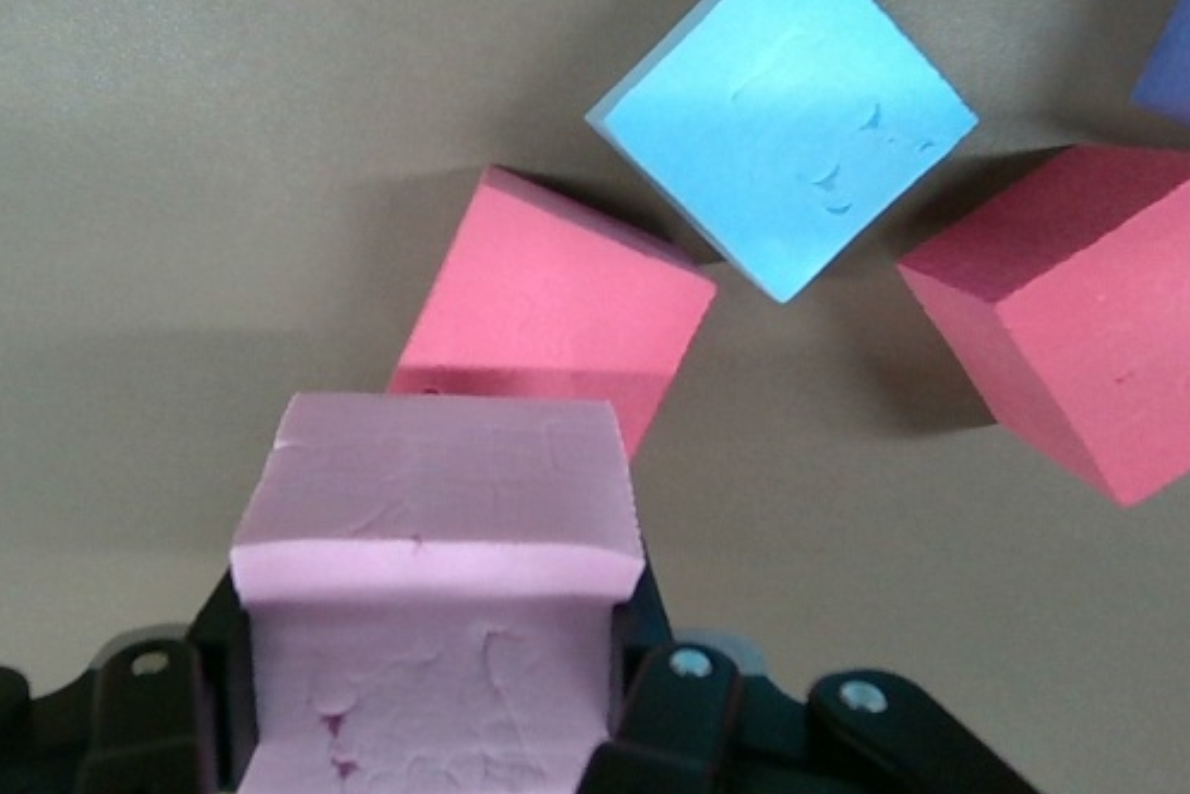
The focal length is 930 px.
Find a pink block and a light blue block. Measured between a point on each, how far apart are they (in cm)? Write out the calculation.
Pink block: pixel (1095, 298), depth ≈ 21.2 cm
Light blue block: pixel (785, 113), depth ≈ 20.6 cm
Difference in the image plane ≈ 8.4 cm
Depth difference = 21.2 - 20.6 = 0.6 cm
Total distance = √(difference in the image plane² + depth difference²) = √(8.4² + 0.6²) = 8.4 cm
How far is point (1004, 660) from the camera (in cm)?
29.1
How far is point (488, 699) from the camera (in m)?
0.130
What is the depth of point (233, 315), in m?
0.278
